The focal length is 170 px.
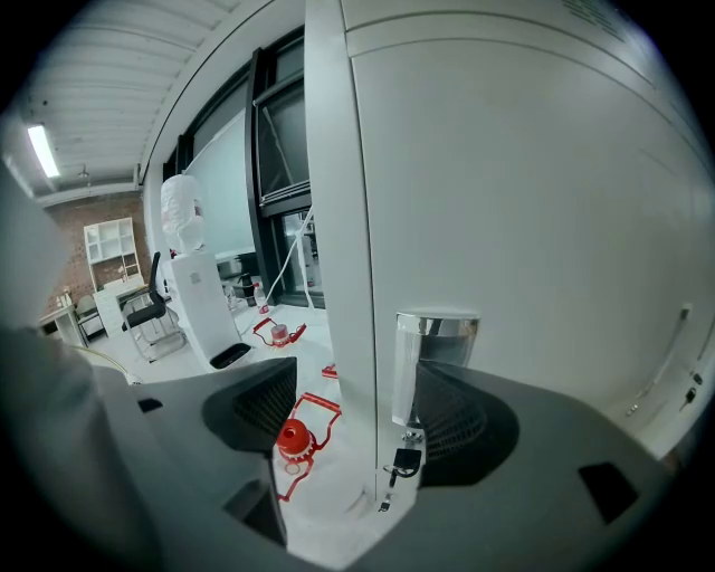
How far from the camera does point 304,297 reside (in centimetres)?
116.8

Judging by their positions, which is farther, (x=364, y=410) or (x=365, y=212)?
(x=364, y=410)

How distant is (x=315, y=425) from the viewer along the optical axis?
0.915 ft

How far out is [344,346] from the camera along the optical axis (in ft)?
0.355

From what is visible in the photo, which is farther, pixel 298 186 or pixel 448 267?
pixel 298 186

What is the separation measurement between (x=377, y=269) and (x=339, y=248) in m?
0.023

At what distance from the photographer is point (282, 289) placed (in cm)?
124.3

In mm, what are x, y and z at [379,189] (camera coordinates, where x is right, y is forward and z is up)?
(12, 72, 42)

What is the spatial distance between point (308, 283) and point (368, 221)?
1.325 metres

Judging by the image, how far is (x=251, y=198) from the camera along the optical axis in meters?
0.965

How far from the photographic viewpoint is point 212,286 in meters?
0.853

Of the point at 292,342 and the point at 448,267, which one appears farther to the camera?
the point at 292,342

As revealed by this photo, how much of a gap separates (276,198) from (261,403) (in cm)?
114.6

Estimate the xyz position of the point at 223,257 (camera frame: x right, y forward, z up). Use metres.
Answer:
(-1.325, 1.455, 0.232)

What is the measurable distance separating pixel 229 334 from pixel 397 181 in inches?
50.54

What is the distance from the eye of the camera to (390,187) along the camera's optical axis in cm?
7.0

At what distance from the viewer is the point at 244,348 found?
967 millimetres

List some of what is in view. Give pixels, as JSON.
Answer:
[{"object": "white locker door", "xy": [537, 225]}, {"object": "small key", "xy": [403, 459]}]
